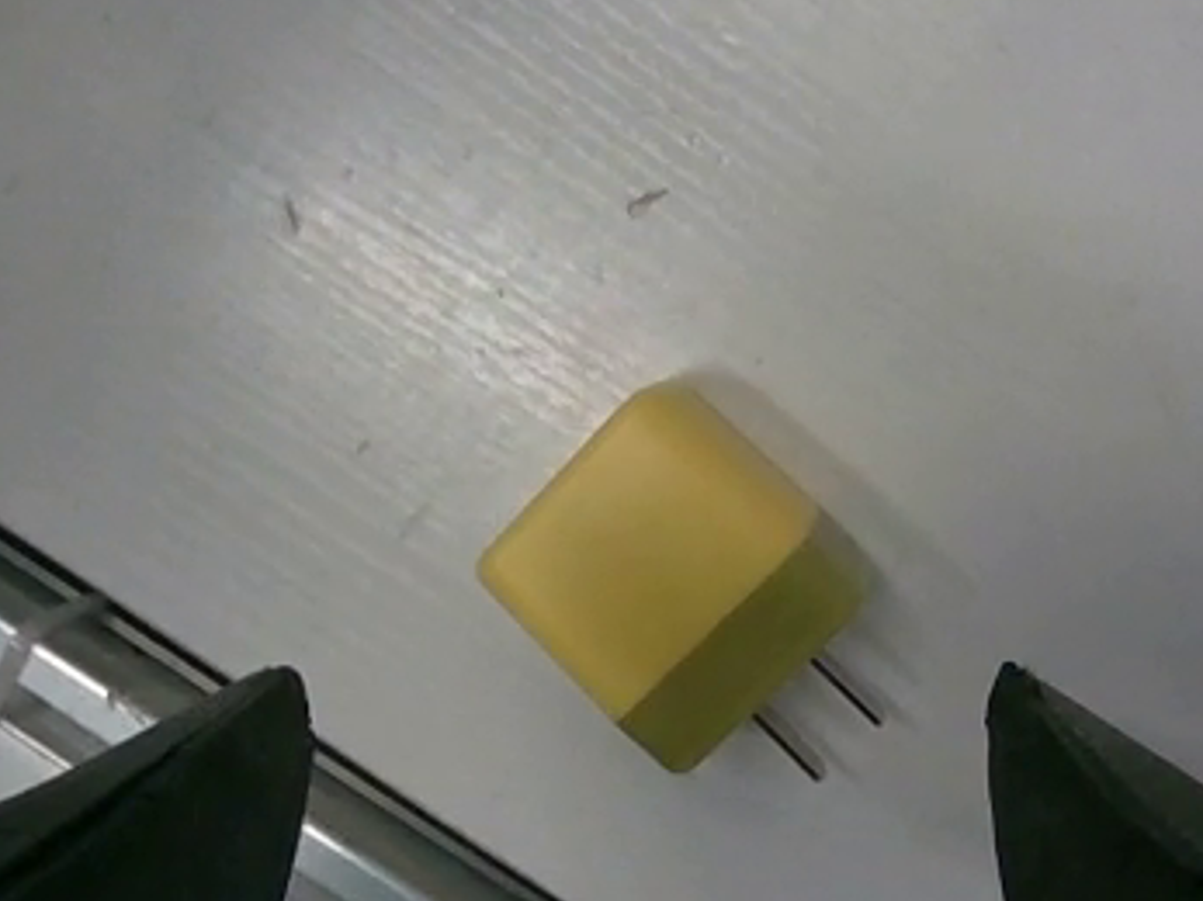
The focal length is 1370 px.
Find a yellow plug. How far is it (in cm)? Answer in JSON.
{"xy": [674, 566], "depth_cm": 19.1}
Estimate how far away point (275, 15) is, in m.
0.212
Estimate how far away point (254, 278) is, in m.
0.223
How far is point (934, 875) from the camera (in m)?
0.225
